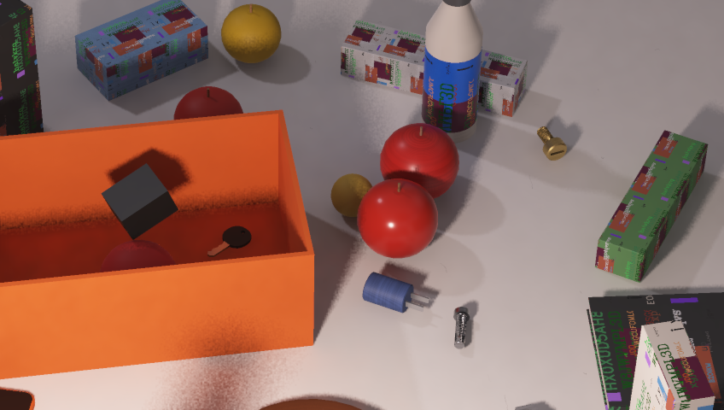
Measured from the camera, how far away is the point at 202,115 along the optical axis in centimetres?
240.2

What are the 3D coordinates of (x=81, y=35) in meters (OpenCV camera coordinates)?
(-0.292, -0.176, 2.509)

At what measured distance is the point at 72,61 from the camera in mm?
2550

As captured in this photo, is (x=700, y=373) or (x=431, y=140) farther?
(x=431, y=140)

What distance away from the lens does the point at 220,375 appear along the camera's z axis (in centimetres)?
223.0

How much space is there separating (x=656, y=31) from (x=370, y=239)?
48.1 cm

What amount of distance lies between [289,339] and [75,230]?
26.1 centimetres

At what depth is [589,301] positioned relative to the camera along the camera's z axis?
2286mm

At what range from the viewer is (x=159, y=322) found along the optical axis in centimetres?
220.4

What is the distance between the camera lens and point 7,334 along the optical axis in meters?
2.18

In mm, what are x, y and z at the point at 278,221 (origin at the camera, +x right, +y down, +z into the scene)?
(-82, 16, 2376)

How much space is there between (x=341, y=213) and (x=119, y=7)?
410 mm

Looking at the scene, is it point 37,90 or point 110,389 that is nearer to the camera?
point 110,389

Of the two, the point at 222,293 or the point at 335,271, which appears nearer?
the point at 222,293

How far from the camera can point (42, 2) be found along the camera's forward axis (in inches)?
103.17

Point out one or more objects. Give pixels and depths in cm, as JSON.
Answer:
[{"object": "box", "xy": [141, 47], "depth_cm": 249.7}]

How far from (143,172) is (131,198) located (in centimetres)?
3.1

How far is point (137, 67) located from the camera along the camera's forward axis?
2.50 m
